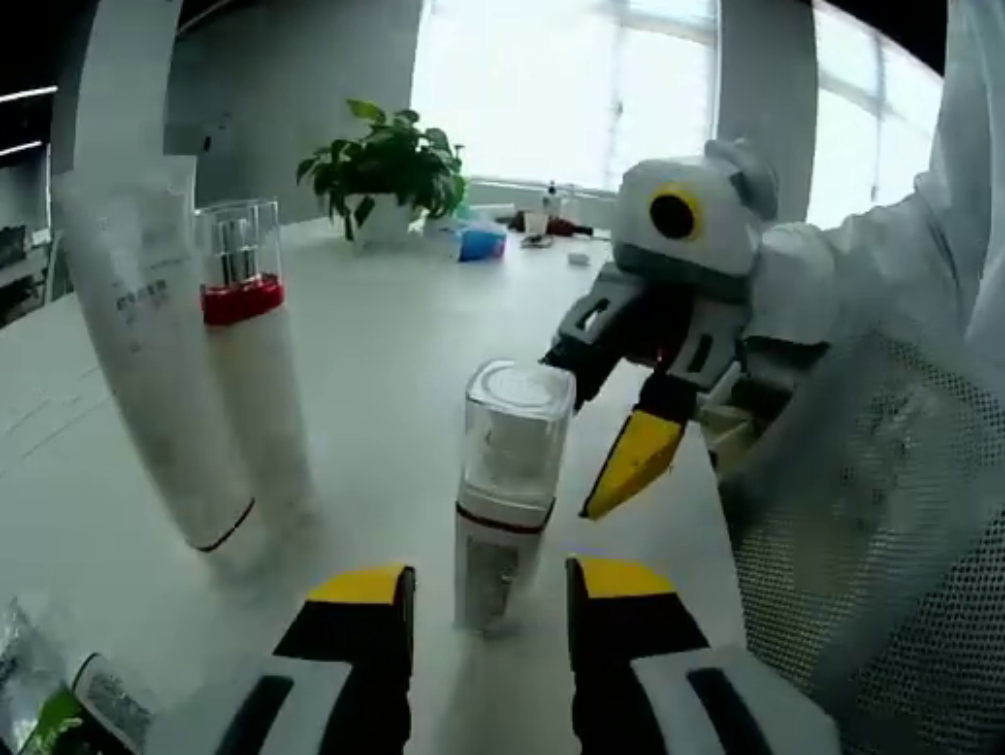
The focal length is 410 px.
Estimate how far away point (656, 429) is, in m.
0.151
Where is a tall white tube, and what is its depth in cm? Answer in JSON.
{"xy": [154, 373], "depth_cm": 10.4}
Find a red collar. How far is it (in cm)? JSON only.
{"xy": [245, 301], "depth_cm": 14.2}
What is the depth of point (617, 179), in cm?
207.6
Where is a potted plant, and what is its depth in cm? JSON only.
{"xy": [383, 169], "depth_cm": 78.5}
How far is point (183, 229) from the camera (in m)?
0.110
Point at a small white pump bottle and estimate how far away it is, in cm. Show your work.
Location: (503, 509)
Endpoints: (459, 493), (553, 501)
Size in the image = sqrt((553 - 459)**2 + (501 - 493)**2) = 94 px
Actual size ~ 2.7 cm
Depth = focal length * actual size / size in the image = 410 * 2.7 / 94 = 11.8 cm
